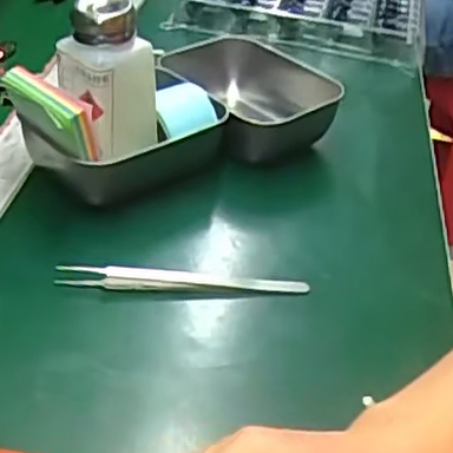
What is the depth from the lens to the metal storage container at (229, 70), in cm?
58.5
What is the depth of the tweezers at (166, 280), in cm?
47.3
